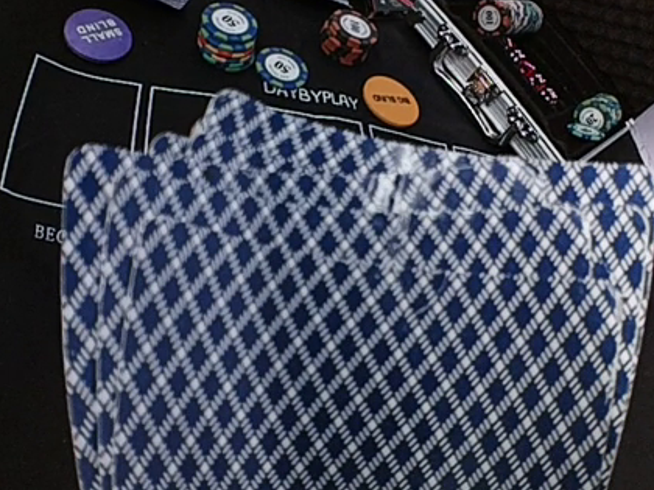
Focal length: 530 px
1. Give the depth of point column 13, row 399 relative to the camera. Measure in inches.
7.8 inches
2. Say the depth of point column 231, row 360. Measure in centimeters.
4.9 centimeters
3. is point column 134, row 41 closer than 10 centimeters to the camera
Nope
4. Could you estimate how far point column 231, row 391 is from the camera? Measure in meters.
0.049 meters
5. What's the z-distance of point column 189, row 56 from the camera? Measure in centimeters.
33.4 centimeters
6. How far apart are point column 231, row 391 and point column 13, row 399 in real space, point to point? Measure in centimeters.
20.4 centimeters
